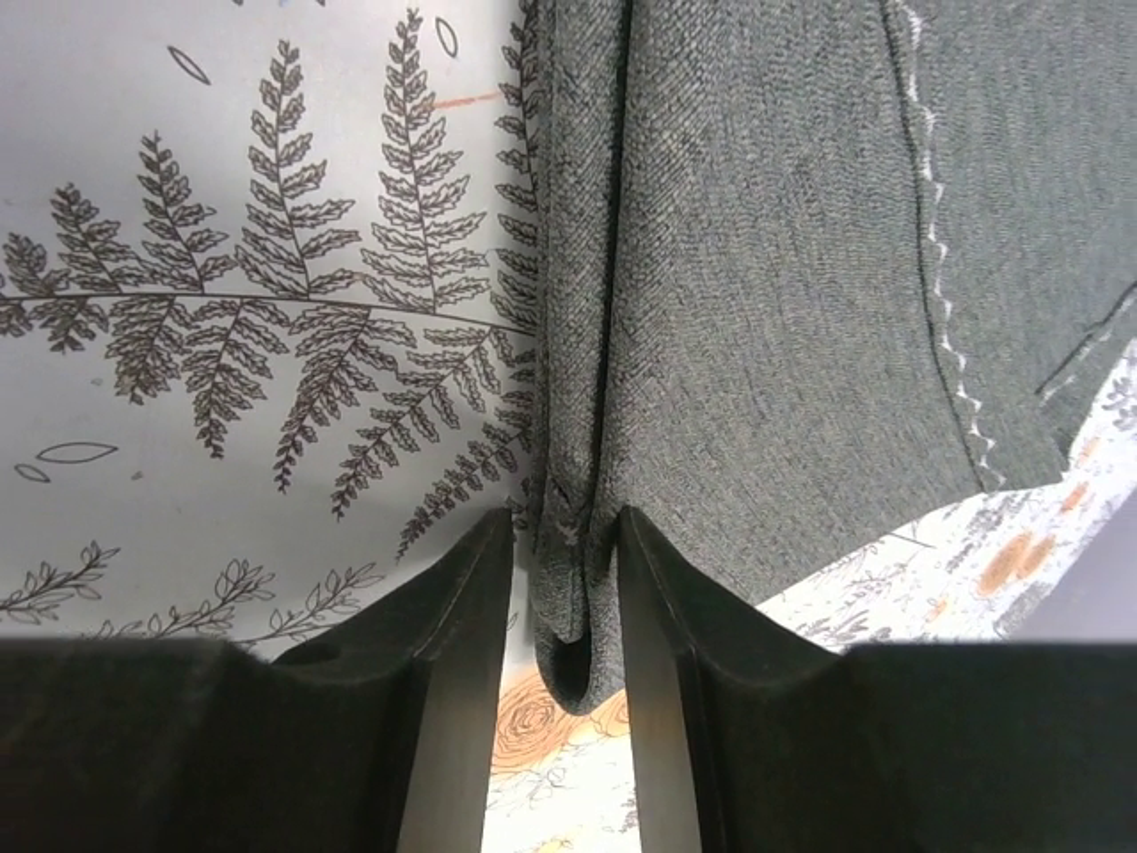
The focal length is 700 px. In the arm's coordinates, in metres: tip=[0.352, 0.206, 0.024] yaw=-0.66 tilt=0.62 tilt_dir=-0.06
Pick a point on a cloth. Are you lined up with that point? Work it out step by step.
Cloth: at (842, 221)
Going straight down, the gripper lands at: (562, 524)
Error right in the image ~ 0.070 m
Error up in the image ~ 0.055 m
Image right, in the arm's axes = (cos(yaw), sin(yaw)) = (cos(-0.66), sin(-0.66)) = (0.790, -0.613)
Image up, in the arm's axes = (-sin(yaw), cos(yaw)) = (0.613, 0.790)
Move = error right * image right + error up * image up = 0.070 * (0.790, -0.613) + 0.055 * (0.613, 0.790) = (0.089, 0.001) m
New position = tip + move = (0.352, 0.206) + (0.089, 0.001) = (0.441, 0.207) m
Distance to move = sqrt(0.089**2 + 0.001**2) = 0.089 m
Lined up (within 0.02 m)? 0.089 >= 0.02, so no
